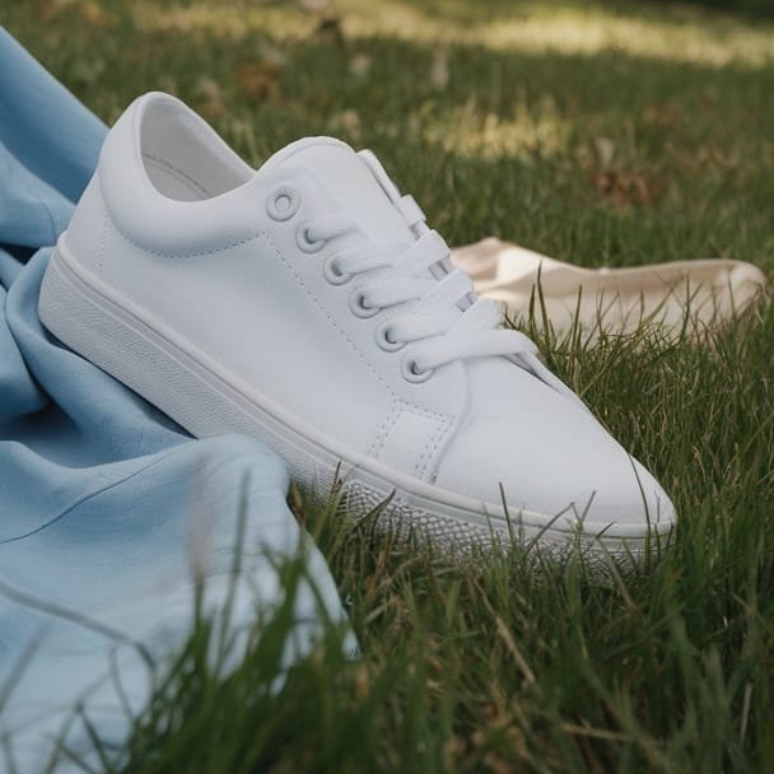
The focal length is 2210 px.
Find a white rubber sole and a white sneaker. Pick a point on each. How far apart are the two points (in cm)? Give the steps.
White rubber sole: at (295, 446), depth ≈ 84.1 cm
White sneaker: at (330, 339), depth ≈ 85.6 cm
Offset in the image plane ≈ 4.2 cm
Depth offset = 85.6 - 84.1 = 1.5 cm
Straight-line distance = sqrt(offset in the image plane^2 + depth offset^2) = sqrt(4.2^2 + 1.5^2) = 4.5 cm
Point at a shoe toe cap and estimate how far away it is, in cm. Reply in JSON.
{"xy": [550, 465], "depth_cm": 80.5}
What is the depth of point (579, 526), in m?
0.771
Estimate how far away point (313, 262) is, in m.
0.859
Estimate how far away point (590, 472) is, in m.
0.797
